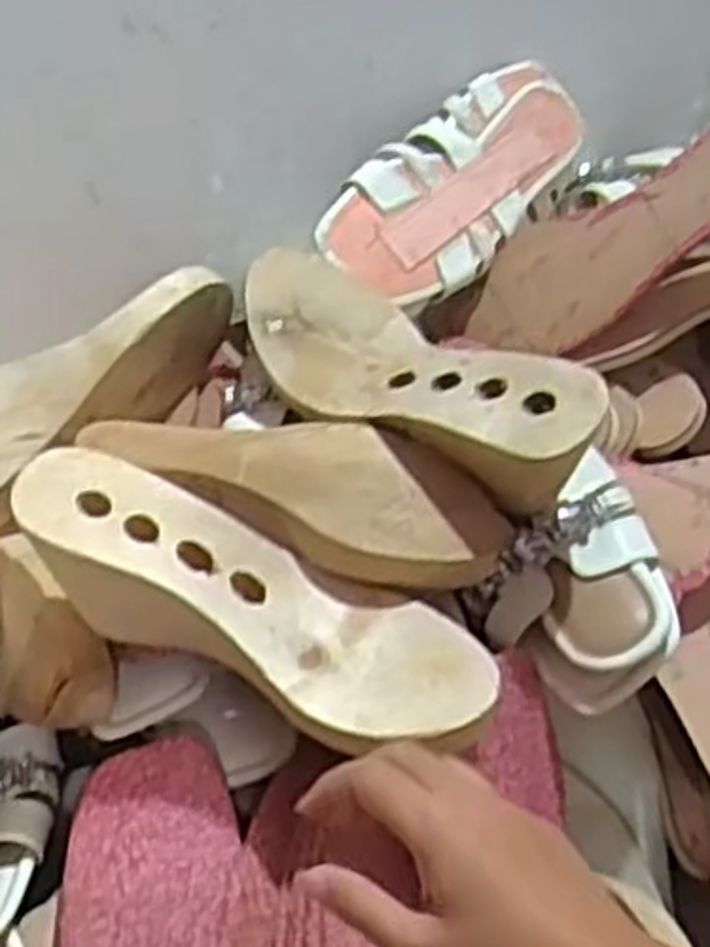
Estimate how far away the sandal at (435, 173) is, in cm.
75.7
